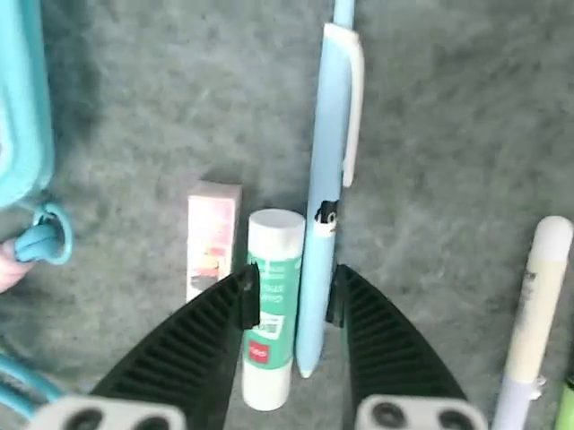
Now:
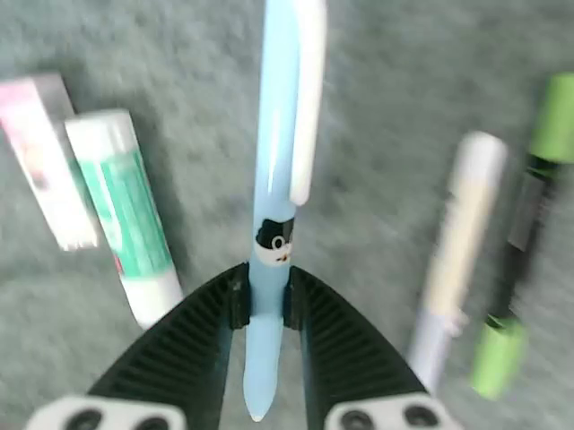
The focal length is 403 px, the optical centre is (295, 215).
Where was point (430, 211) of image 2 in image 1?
[507, 284]
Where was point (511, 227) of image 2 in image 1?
out of view
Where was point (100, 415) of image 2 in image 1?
on the gripper
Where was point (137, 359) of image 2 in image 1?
on the gripper
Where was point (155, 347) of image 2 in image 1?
on the gripper
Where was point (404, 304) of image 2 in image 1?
[484, 371]
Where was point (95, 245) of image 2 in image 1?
hidden
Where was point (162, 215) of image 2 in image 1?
hidden
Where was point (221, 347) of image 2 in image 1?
on the gripper
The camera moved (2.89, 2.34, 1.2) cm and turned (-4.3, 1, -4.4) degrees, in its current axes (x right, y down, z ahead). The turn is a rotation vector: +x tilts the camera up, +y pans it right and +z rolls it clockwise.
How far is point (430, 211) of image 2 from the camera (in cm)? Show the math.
Same point in image 1: (507, 284)
Lens distortion: small
Corrected for the turn = (507, 284) rotated by (4.3, -1, 4.4) degrees = (491, 268)
Disparity in x = 491 - 430 = 61 px
Pixels from centre = 491 - 295 = 196 px
Depth = (focal length * move right - pixels from centre * move ahead) / disparity = (403 * 2.89 - 196 * 1.2) / 61 = (1164.67 - 235.2) / 61 = 929.47 / 61 = 15.2 cm
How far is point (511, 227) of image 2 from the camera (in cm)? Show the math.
Same point in image 1: out of view, so can't triangulate
Depth ~ 15.8 cm
